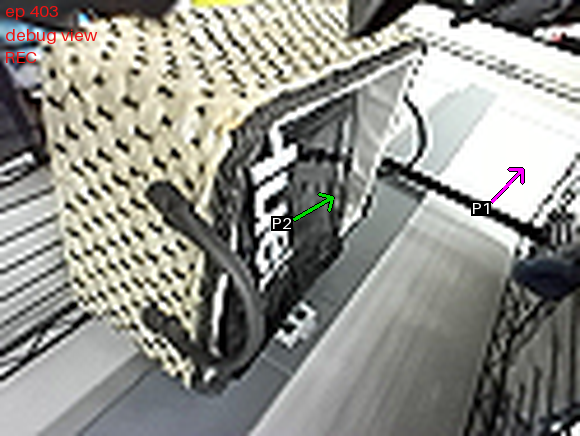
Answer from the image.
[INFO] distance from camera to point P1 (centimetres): 112.5
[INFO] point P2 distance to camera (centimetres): 51.4
